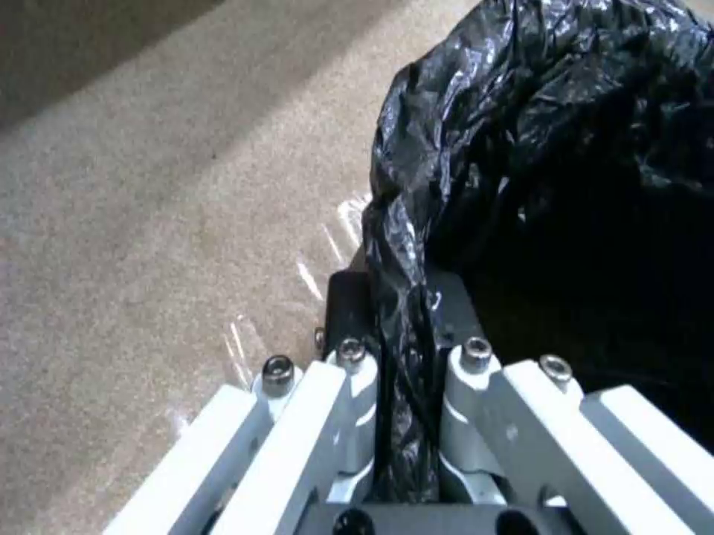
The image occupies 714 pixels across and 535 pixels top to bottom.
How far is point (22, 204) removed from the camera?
332 millimetres

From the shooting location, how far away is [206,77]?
451 millimetres

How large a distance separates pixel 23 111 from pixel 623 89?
0.504m

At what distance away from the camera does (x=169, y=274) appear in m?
0.349

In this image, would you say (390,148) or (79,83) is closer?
(390,148)

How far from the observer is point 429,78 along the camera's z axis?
0.438 ft

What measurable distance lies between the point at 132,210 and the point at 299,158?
7.38 inches

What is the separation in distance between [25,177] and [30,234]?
50 mm

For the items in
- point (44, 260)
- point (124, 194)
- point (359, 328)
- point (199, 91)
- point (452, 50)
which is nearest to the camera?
point (359, 328)

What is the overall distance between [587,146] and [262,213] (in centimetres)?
32.3

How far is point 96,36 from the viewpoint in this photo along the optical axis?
425mm

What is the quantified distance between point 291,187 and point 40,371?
266 mm

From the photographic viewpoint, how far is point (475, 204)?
0.531 ft

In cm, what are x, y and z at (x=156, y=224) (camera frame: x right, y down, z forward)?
(-20.1, -3.1, 36.2)

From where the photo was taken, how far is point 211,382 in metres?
0.328

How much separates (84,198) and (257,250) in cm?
16.7

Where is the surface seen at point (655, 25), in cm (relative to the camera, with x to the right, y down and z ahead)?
(12.7, -7.7, 15.4)

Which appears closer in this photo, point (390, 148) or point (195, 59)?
point (390, 148)

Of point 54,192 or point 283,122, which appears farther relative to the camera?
point 283,122

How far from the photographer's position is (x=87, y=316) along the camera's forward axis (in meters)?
0.314

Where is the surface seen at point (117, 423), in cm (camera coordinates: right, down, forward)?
(-19.7, 9.6, 29.5)

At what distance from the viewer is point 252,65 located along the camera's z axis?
1.584 feet

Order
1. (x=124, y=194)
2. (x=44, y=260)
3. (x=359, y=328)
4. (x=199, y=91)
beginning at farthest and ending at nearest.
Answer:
(x=199, y=91), (x=124, y=194), (x=44, y=260), (x=359, y=328)
